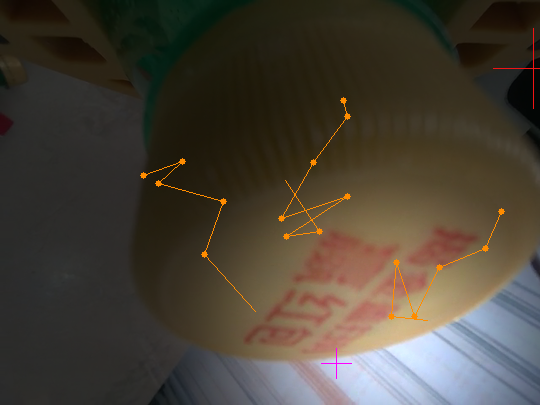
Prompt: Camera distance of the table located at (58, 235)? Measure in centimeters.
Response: 39.9 cm.

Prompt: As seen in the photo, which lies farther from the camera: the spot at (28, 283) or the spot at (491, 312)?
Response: The spot at (491, 312).

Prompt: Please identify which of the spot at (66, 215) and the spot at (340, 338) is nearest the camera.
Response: The spot at (340, 338).

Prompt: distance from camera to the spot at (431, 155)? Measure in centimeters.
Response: 4.3 cm.

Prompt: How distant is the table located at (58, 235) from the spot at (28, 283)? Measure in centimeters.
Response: 7.1 cm.

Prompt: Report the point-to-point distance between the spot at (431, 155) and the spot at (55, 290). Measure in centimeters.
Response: 50.3 cm.

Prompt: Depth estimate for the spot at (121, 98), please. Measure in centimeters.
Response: 37.5 cm.

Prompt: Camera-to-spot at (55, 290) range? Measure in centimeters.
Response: 42.8 cm.

